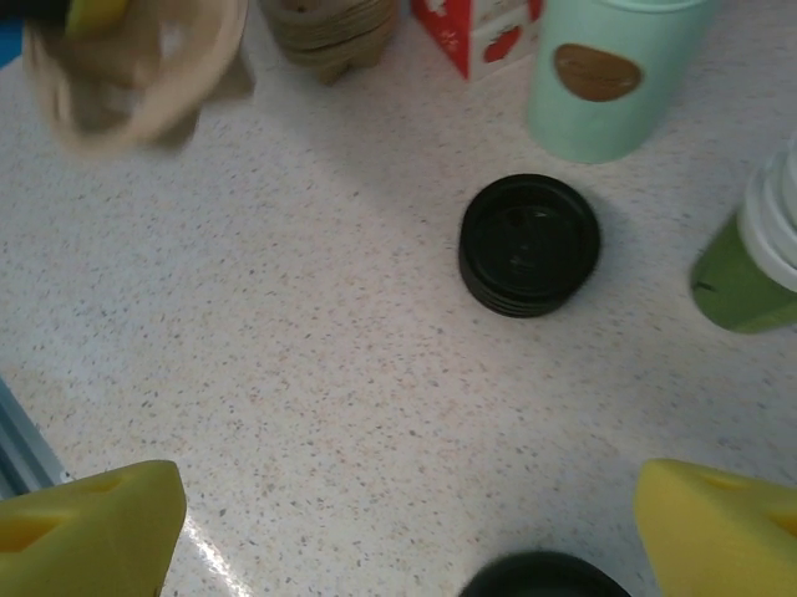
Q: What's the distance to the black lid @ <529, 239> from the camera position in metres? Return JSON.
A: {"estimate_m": 0.326}
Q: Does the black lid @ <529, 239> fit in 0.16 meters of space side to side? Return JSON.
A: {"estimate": true}
